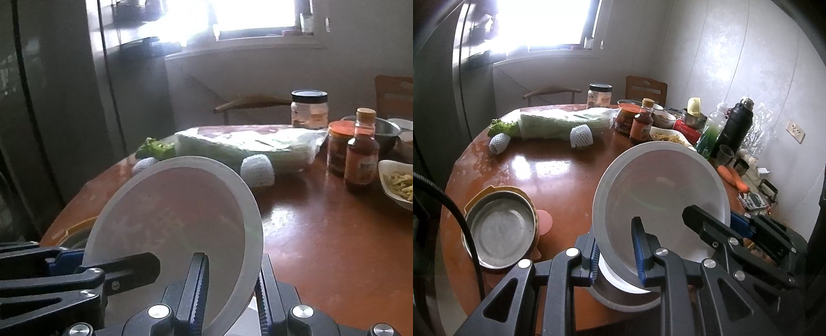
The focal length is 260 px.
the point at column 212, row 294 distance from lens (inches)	5
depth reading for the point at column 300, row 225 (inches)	15
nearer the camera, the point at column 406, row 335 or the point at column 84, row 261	point at column 84, row 261
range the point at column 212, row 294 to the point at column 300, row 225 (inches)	11
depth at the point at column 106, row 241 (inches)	6
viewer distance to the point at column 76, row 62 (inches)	36
